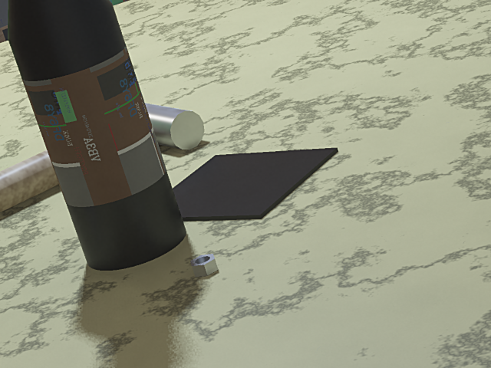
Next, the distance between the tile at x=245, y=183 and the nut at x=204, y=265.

About 12.2 centimeters.

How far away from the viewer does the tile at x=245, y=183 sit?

About 85.0 centimeters.

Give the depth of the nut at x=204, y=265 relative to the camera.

About 73.8 centimeters.

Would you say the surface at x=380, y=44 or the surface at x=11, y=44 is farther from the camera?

The surface at x=380, y=44.

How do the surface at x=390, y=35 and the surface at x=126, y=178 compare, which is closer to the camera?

The surface at x=126, y=178.

